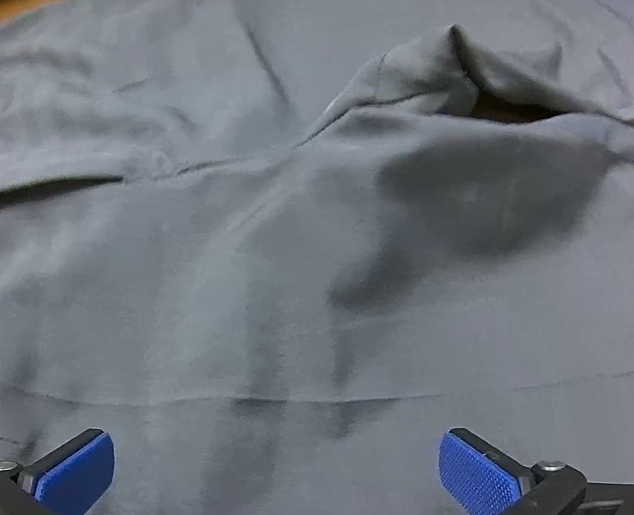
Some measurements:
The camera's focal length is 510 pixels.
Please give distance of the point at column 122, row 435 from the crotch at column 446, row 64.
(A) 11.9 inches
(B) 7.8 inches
B
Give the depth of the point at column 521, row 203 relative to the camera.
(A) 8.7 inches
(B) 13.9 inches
A
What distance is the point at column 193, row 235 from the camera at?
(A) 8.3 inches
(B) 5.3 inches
A
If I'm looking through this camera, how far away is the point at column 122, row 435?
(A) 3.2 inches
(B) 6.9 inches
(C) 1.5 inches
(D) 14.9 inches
B
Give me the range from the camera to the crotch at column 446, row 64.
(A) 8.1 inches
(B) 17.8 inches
A
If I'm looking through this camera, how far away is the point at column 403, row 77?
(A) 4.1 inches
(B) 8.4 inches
B
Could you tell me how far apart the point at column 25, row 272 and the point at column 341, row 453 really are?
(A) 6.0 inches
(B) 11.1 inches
A
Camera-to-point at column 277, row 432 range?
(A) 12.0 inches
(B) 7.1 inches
B
